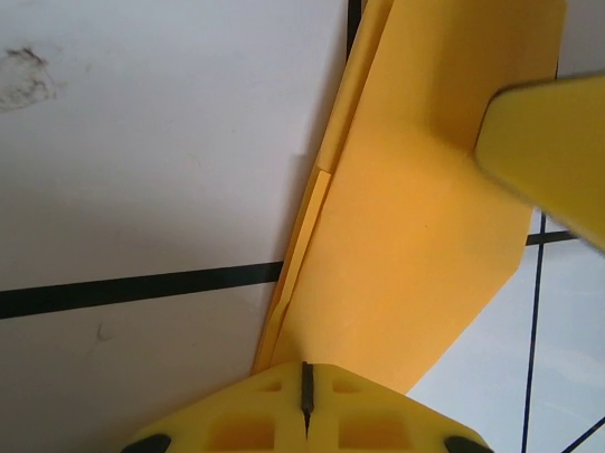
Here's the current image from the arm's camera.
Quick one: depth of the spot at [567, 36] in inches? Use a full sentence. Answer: The distance from the camera to the spot at [567, 36] is 6.3 in.
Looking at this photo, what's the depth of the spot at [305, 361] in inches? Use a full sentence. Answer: In this image, the depth of the spot at [305, 361] is roughly 3.5 in.
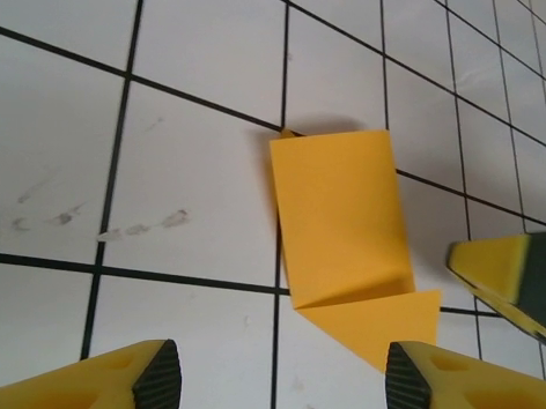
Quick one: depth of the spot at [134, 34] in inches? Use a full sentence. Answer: The distance from the camera to the spot at [134, 34] is 9.5 in.
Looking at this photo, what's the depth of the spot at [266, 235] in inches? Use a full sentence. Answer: In this image, the depth of the spot at [266, 235] is roughly 10.4 in.
